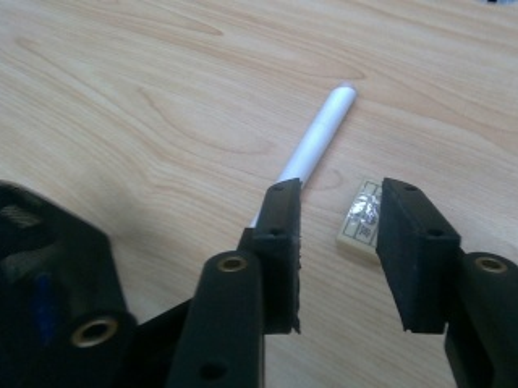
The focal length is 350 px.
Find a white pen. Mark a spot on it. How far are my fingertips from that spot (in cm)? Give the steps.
Where the fingertips would meet: at (333, 214), depth ≈ 11.2 cm
White pen: at (314, 146), depth ≈ 17.2 cm
Ahead = object depth - fingertip depth = 17.2 - 11.2 = 6.0 cm
Right of the fingertips ≈ -0.4 cm
Down from the fingertips ≈ -3.0 cm
Distance = √(ahead² + right² + down²) = √(6.0² + (-0.4)² + (-3.0)²) = 6.7 cm
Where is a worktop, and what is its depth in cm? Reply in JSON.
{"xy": [125, 104], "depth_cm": 21.1}
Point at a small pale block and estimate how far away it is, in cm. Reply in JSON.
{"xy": [360, 222], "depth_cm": 15.2}
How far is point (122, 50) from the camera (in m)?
0.230
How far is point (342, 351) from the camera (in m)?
0.145
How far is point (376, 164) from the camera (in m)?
0.175
